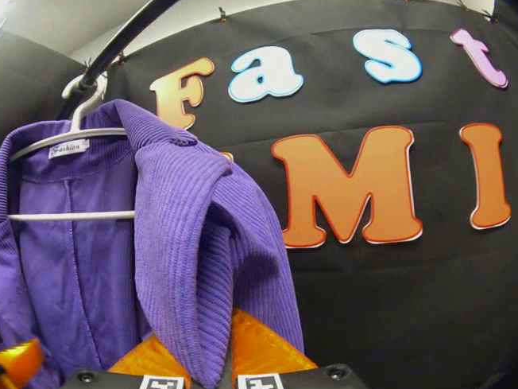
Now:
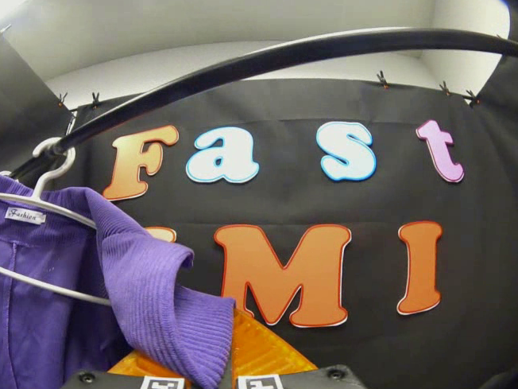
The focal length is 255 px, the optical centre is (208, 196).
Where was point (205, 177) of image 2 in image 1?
[250, 96]
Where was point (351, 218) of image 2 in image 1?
[409, 119]
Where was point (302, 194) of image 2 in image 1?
[353, 99]
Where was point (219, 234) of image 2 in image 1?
[276, 148]
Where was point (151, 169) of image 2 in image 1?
[194, 101]
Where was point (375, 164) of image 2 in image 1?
[420, 65]
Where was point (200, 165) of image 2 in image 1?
[242, 86]
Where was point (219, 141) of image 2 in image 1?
[256, 61]
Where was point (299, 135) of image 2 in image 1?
[336, 44]
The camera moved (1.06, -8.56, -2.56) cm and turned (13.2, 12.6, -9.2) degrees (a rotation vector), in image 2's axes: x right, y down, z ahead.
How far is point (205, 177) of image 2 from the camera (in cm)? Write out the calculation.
Match in image 1: (250, 96)
Lens distortion: too large to triangulate
Estimated depth ≈ 77.9 cm
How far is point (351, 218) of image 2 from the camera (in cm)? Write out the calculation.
Match in image 1: (409, 119)
Lens distortion: too large to triangulate
Estimated depth ≈ 61.0 cm
